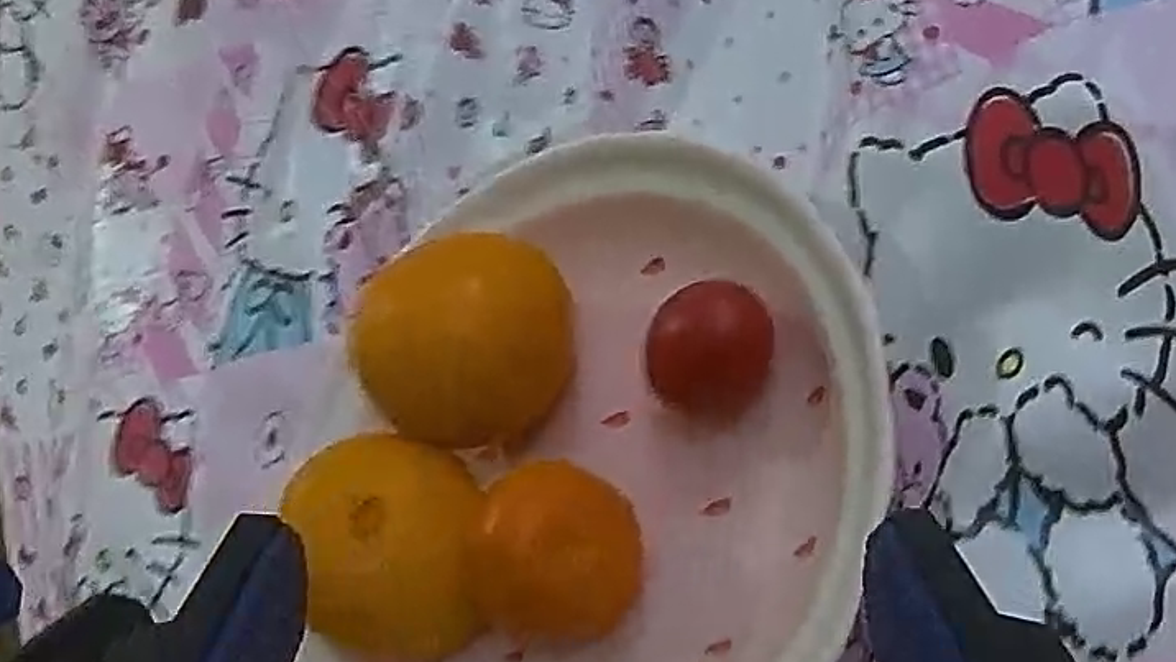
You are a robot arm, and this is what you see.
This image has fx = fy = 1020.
Tell me how wide the tomato at column 710, row 337 is. I need it in cm. Tell me briefly.
Something like 3.1 cm.

Does the small orange at column 463, row 322 stretch wider than 3 cm?
Yes.

